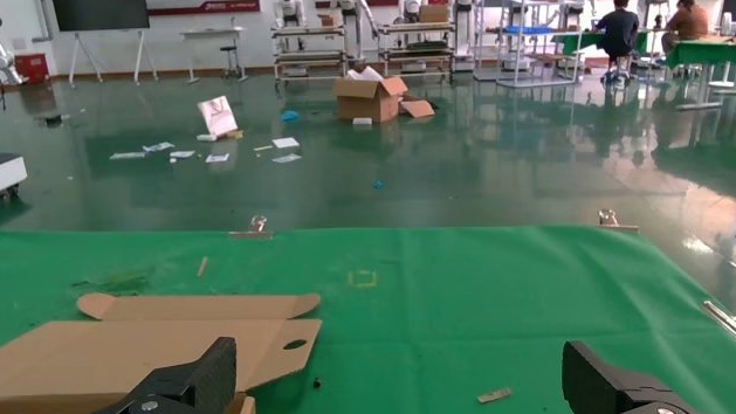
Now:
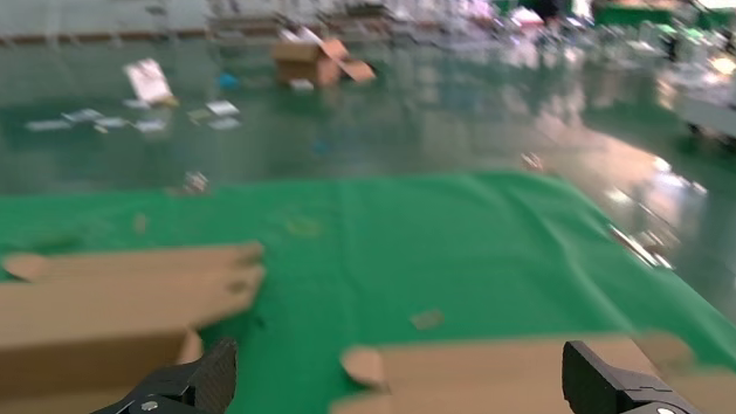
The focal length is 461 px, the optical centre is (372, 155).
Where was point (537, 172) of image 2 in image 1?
[613, 228]
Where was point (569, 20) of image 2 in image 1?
[640, 57]
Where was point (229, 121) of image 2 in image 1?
[292, 156]
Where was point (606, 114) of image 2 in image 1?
[683, 155]
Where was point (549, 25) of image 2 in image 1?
[618, 62]
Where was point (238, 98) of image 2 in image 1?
[300, 133]
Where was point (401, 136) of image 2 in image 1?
[461, 175]
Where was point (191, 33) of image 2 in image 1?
[260, 70]
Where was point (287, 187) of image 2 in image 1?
[347, 234]
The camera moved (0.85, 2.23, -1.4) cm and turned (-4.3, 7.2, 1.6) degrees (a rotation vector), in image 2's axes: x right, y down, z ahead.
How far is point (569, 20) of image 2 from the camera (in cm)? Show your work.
In image 1: (640, 57)
Lens distortion: small
Corrected for the turn = (640, 57) rotated by (4.3, -7.2, -1.6) degrees = (568, 21)
Parallax in x = 568 - 569 = -1 px, too small to triangulate
Estimated depth ≈ 644.8 cm
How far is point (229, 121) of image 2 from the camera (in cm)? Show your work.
In image 1: (292, 156)
Lens distortion: small
Corrected for the turn = (292, 156) rotated by (4.3, -7.2, -1.6) degrees = (230, 124)
Parallax in y = 124 - 121 = 3 px, too small to triangulate
Estimated depth ≈ 381.1 cm
